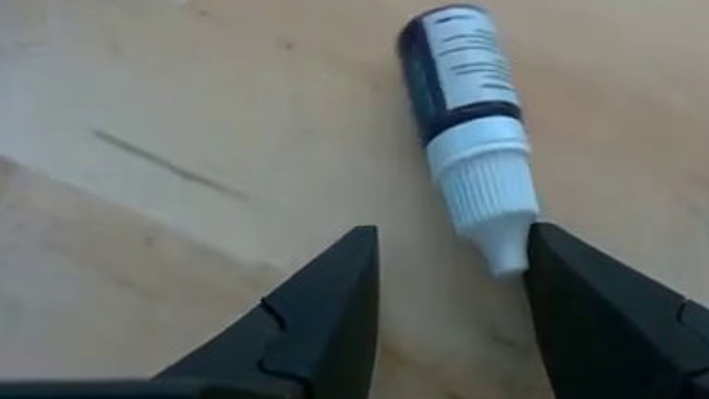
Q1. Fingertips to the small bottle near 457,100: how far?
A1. roughly 0.028 m

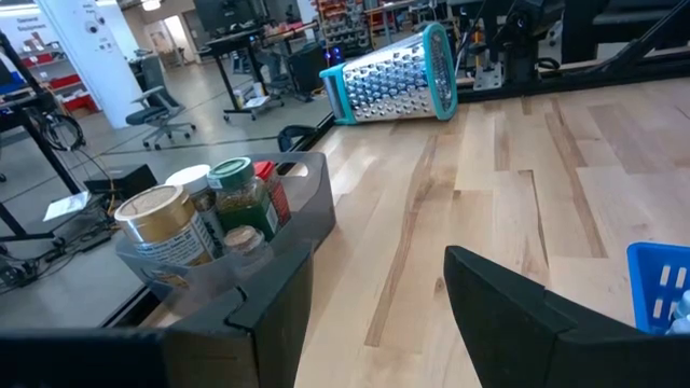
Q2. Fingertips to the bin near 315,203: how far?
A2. roughly 0.261 m

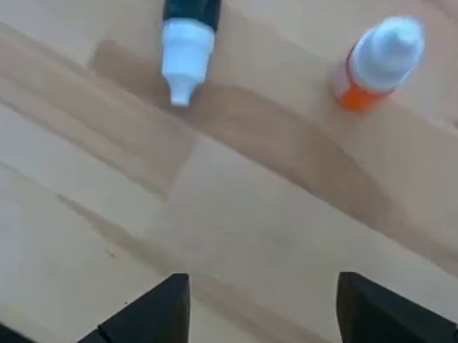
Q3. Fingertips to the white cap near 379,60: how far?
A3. roughly 0.076 m

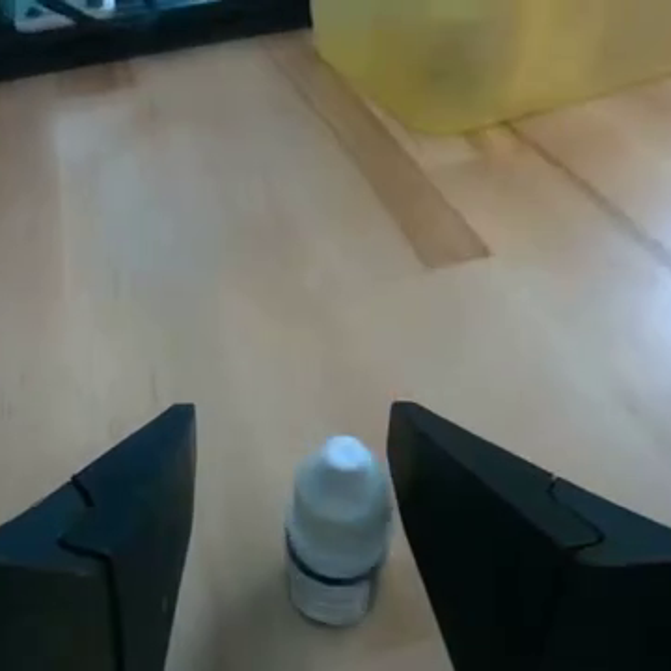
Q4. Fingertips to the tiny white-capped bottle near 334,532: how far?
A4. roughly 0.020 m

